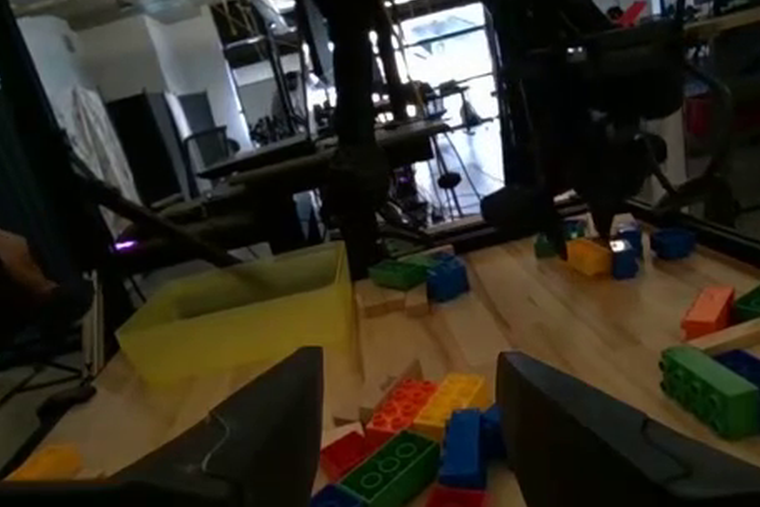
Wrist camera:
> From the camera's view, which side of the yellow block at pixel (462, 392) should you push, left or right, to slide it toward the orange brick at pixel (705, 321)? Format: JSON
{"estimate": "left"}
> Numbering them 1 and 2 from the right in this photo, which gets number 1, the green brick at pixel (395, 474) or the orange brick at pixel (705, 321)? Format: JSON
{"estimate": "the orange brick"}
